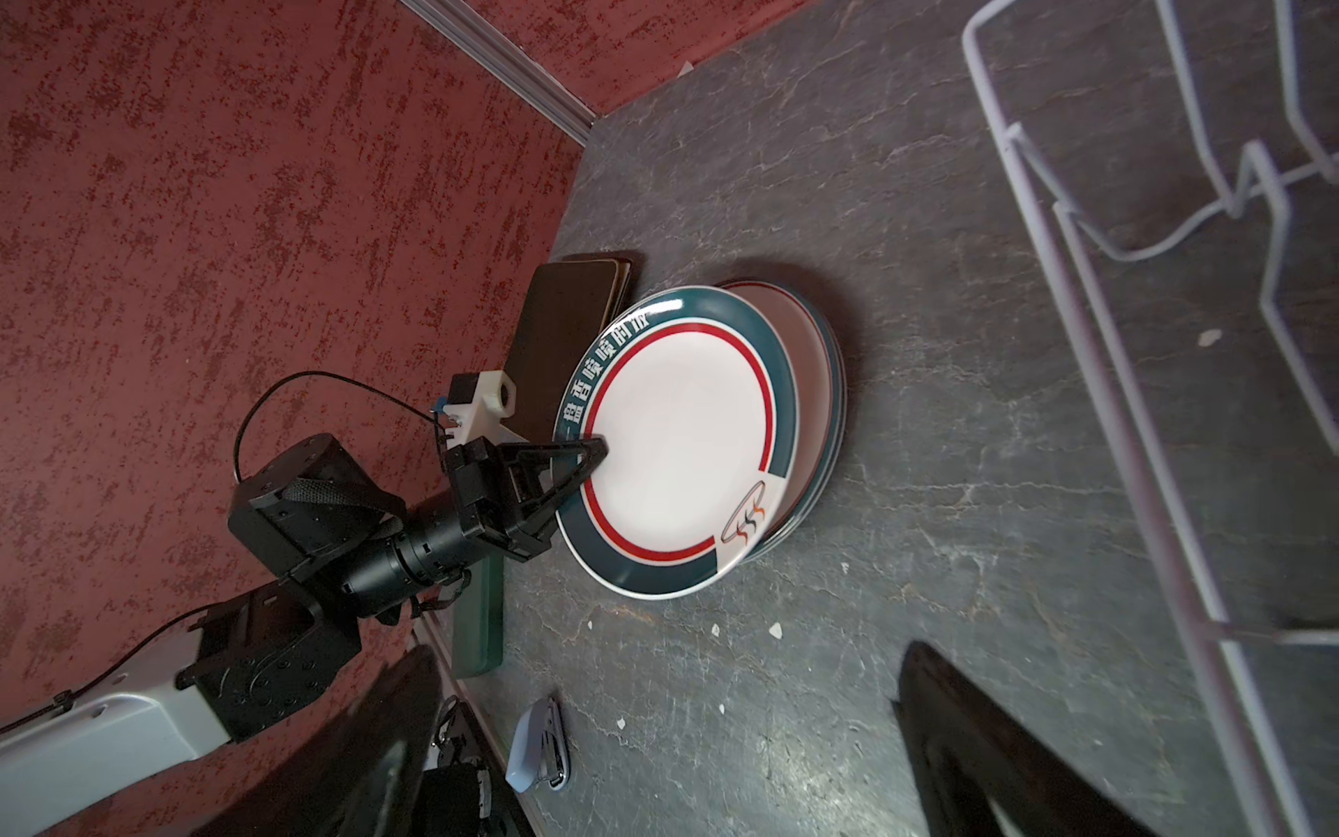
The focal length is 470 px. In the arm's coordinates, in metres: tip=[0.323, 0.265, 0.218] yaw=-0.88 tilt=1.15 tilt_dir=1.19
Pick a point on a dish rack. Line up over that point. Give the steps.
Dish rack: pixel (1211, 637)
Where the gripper would land: (972, 663)
Offset right in the image ≈ 0.079 m
Offset up in the image ≈ 0.006 m
Image right, in the arm's axes = (cos(yaw), sin(yaw)) = (cos(-0.88), sin(-0.88)) = (0.637, -0.771)
Image up, in the arm's axes = (-sin(yaw), cos(yaw)) = (0.771, 0.637)
Move = offset right · image right + offset up · image up = 0.079 · (0.637, -0.771) + 0.006 · (0.771, 0.637) = (0.055, -0.057) m
New position = tip + move = (0.323, 0.265) + (0.055, -0.057) = (0.378, 0.208) m
Distance to move = √(0.055² + (-0.057)²) = 0.079 m
Lined up already (within 0.02 m)? 0.079 ≥ 0.02, so no
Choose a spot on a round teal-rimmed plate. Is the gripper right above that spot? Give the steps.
Round teal-rimmed plate: pixel (681, 385)
Where the gripper would land: (972, 663)
Offset right in the image ≈ -0.133 m
Offset up in the image ≈ 0.173 m
Image right, in the arm's axes = (cos(yaw), sin(yaw)) = (cos(-0.88), sin(-0.88)) = (0.637, -0.771)
Image up, in the arm's axes = (-sin(yaw), cos(yaw)) = (0.771, 0.637)
Move = offset right · image right + offset up · image up = -0.133 · (0.637, -0.771) + 0.173 · (0.771, 0.637) = (0.049, 0.213) m
New position = tip + move = (0.323, 0.265) + (0.049, 0.213) = (0.372, 0.478) m
Distance to move = √(0.049² + 0.213²) = 0.219 m
Lined up (within 0.02 m)? 0.219 ≥ 0.02, so no
